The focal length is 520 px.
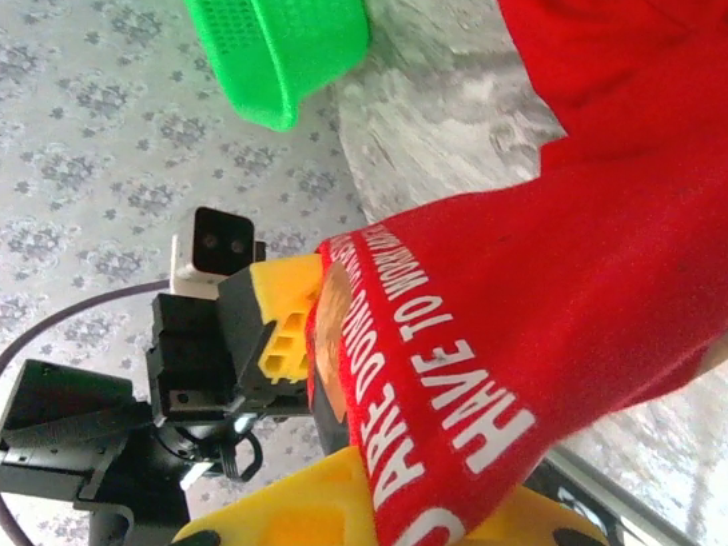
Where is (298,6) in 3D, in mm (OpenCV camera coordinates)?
(-48, -196, 383)

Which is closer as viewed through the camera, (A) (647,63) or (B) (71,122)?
(A) (647,63)

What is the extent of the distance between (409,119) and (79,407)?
1.059 feet

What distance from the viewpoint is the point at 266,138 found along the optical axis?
641 mm

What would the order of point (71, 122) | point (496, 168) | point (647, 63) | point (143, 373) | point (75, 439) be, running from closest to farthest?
1. point (647, 63)
2. point (75, 439)
3. point (496, 168)
4. point (71, 122)
5. point (143, 373)

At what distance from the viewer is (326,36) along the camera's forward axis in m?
0.408

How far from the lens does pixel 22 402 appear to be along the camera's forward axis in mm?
277

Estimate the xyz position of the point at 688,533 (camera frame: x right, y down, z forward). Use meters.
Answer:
(0.220, 0.177, 0.343)

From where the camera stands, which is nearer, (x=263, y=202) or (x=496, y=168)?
(x=496, y=168)

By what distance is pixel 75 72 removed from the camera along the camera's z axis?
0.552 m

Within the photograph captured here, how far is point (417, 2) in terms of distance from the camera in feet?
1.182

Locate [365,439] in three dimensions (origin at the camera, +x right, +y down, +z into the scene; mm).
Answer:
(0, 23, 72)

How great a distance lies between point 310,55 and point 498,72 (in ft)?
0.514

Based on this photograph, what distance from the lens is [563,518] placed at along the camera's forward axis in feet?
0.210

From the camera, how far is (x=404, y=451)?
6.4 cm

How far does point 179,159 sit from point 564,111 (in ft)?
1.559

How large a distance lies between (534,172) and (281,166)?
398 mm

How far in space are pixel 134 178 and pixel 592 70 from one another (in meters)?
0.514

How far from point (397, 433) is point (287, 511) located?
1.9cm

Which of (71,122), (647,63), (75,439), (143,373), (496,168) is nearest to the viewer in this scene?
(647,63)

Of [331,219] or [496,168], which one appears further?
[331,219]

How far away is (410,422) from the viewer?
6.8 centimetres

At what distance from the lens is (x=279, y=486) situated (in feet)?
0.249
